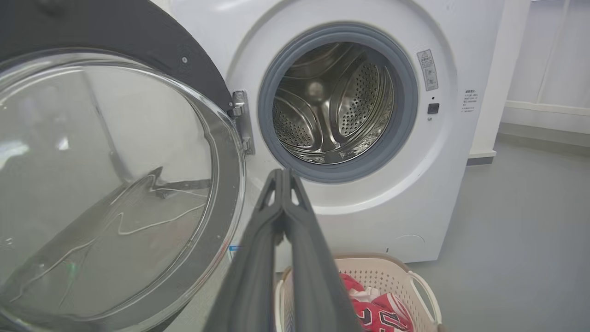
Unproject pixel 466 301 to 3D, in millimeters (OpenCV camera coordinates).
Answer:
(456, 372, 563)

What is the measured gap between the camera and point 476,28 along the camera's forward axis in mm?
397

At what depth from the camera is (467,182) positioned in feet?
3.423

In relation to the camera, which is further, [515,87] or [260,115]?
[515,87]

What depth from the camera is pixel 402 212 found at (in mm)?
572

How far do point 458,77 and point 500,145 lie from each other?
1.378m

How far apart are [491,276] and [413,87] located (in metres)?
0.604

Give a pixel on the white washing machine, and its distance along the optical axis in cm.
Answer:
(383, 216), 57.6 cm

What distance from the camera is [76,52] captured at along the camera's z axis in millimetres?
208

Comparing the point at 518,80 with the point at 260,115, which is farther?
the point at 518,80

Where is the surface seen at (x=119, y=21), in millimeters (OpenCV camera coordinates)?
(-188, -151, 234)

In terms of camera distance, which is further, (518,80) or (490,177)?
(518,80)

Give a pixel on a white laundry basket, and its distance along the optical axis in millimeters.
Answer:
(424, 285), 443 millimeters

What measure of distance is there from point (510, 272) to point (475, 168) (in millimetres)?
697

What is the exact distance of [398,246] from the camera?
2.042ft

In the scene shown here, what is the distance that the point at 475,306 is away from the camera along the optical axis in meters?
0.549

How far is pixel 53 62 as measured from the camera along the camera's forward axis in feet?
0.627

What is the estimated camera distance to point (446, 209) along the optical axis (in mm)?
572

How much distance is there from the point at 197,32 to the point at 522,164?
1.604m
